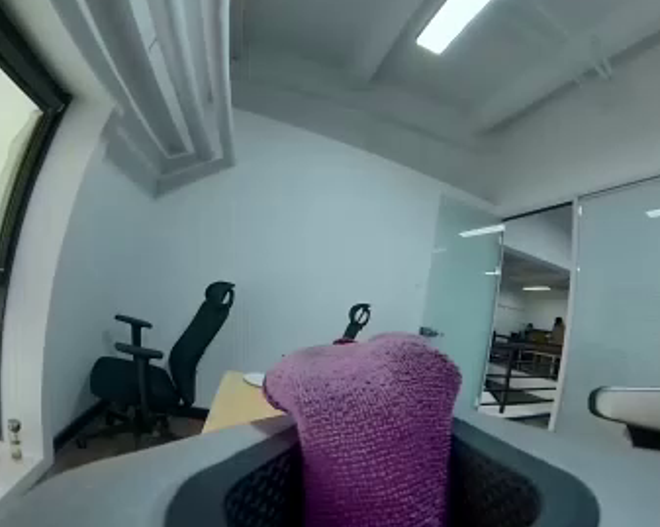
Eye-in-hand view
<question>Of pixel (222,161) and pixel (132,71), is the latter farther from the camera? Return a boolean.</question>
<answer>False</answer>
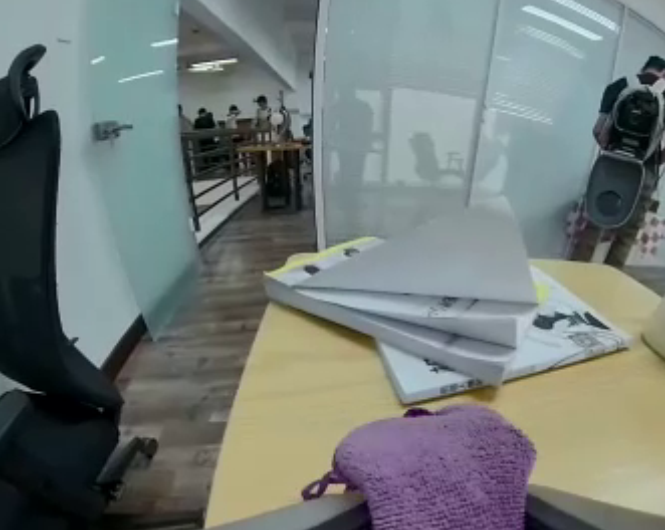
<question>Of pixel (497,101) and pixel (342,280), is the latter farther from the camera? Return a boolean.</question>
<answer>False</answer>
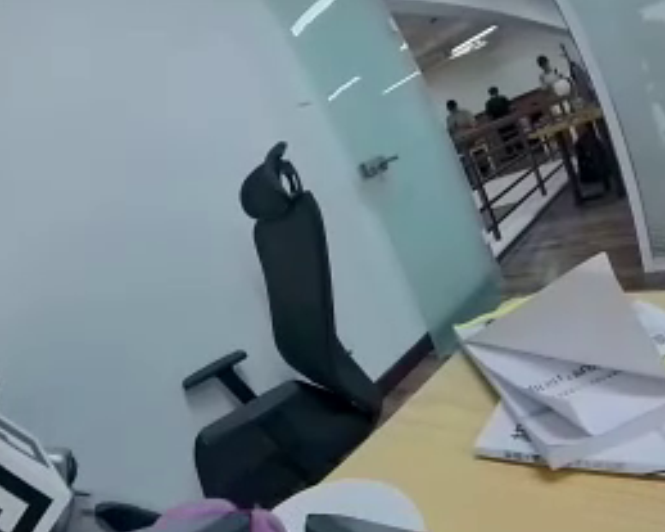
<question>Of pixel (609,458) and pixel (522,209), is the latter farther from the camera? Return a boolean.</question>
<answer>True</answer>
